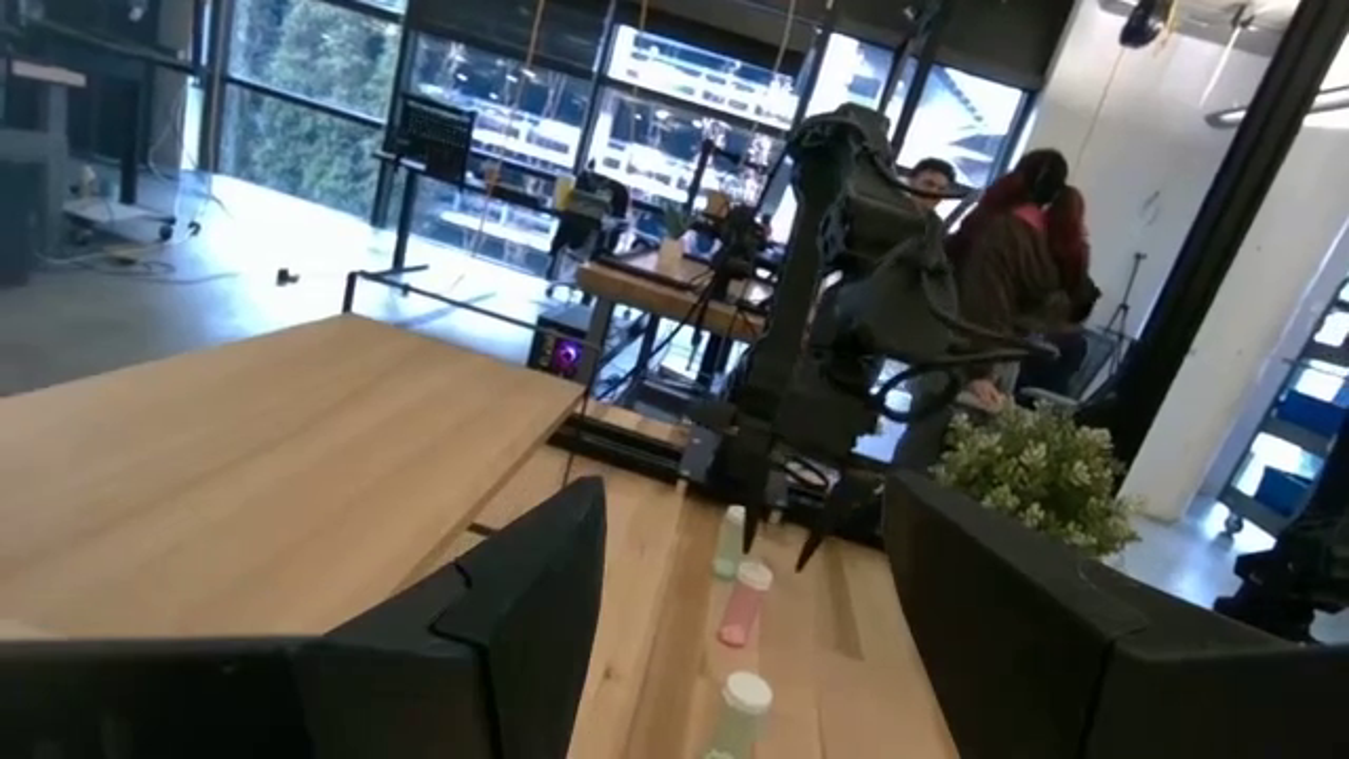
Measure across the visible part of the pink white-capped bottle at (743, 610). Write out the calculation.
Real span ≈ 7.0 cm
Endpoints: (732, 646), (759, 562)
Apparent span = √((759 - 732)² + (646 - 562)²) = 88 px
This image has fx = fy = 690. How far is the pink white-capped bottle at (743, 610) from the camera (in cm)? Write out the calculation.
Depth = focal length × real span / apparent span = 690 × 7.0 / 88 = 54.9 cm
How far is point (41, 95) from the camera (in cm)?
269.2
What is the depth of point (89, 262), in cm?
311.0
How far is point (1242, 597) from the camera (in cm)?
76.5
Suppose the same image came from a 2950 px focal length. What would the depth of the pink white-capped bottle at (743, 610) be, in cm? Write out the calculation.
Depth = focal length × real span / apparent span = 2950 × 7.0 / 88 = 234.7 cm
